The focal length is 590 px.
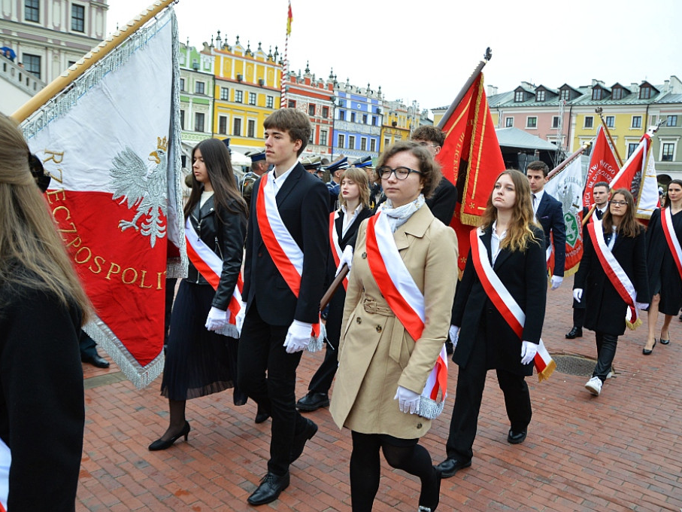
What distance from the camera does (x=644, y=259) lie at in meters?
6.07

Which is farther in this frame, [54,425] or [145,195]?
[145,195]

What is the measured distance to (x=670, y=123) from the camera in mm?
58617

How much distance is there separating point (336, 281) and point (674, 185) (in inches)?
266

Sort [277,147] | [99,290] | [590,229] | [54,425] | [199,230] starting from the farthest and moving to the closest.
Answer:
1. [590,229]
2. [199,230]
3. [277,147]
4. [99,290]
5. [54,425]

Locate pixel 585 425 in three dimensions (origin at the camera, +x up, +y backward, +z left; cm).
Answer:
(-149, -517, -215)

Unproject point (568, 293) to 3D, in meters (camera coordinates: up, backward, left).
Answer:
(-0.77, -12.18, -4.71)

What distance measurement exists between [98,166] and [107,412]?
2.63 m

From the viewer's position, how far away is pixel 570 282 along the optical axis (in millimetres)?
13699

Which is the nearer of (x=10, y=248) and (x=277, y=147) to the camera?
(x=10, y=248)

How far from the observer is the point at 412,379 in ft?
8.91

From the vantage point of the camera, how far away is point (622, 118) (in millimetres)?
60458

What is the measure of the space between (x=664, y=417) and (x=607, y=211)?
2175 mm

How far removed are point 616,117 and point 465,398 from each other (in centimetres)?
6482

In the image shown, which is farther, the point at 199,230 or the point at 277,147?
the point at 199,230

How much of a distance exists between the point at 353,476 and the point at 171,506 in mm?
1200

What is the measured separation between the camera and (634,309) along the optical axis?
6.18 meters

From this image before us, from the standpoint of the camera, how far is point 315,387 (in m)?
5.29

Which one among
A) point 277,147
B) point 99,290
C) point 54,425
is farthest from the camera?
point 277,147

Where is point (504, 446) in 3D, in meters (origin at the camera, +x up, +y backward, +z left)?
(-1.51, -4.66, -1.29)

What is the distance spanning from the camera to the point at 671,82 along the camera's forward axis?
59304mm

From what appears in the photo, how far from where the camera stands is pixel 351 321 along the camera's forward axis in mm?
3098

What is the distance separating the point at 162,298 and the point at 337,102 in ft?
211
